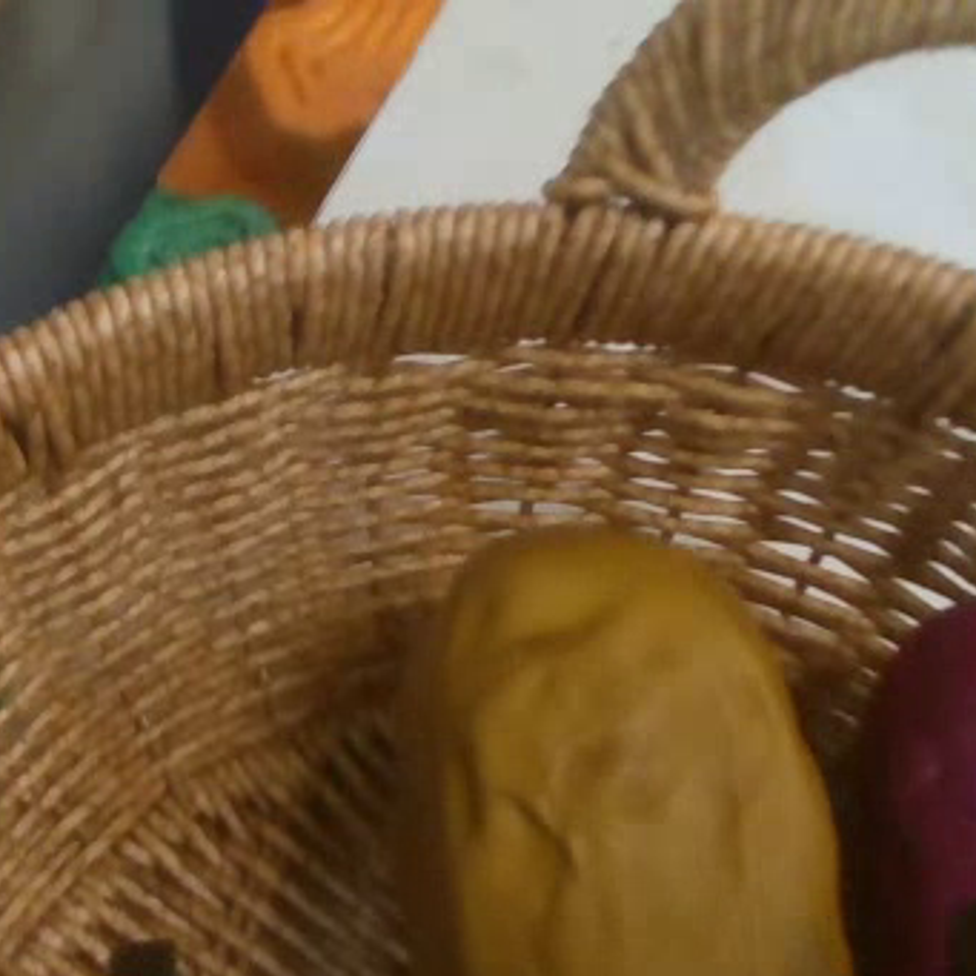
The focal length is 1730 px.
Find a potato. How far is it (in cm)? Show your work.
Position in the image: (619, 860)
Opposite edges: (401, 909), (836, 860)
Apparent span = √((836 - 401)² + (909 - 860)²) = 438 px
Actual span ≈ 5.5 cm
Depth = focal length × actual span / apparent span = 1730 × 5.5 / 438 = 21.7 cm
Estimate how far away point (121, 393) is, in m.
0.238
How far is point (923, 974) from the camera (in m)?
0.228
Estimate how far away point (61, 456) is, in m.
0.240
